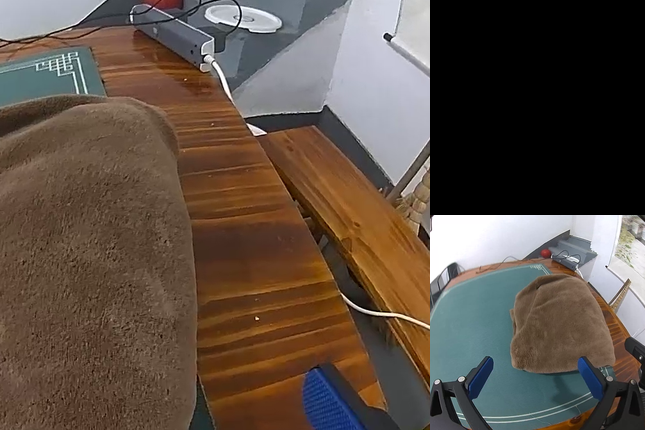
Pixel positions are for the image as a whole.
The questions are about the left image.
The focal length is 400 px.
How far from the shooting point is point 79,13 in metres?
1.887

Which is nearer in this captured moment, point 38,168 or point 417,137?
point 38,168

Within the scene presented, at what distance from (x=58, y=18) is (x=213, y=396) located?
2.180 metres

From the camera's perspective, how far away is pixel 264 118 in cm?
171.6

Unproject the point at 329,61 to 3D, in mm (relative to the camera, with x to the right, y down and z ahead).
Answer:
(523, -667, 1596)

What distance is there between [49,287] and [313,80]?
1.670 meters

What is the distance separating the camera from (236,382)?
0.832 ft

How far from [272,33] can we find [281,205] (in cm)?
127.6

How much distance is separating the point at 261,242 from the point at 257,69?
4.406ft

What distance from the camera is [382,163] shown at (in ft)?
4.853

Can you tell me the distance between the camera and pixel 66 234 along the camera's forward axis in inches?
8.56

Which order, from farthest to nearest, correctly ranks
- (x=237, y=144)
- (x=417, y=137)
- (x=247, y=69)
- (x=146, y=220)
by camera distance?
(x=247, y=69) → (x=417, y=137) → (x=237, y=144) → (x=146, y=220)

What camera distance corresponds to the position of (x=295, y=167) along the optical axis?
3.544ft

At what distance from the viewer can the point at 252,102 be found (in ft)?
5.402

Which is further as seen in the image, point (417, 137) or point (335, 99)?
point (335, 99)

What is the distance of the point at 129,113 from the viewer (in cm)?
29.1

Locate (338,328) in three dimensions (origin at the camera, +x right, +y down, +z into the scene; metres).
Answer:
(0.100, 0.086, 0.293)
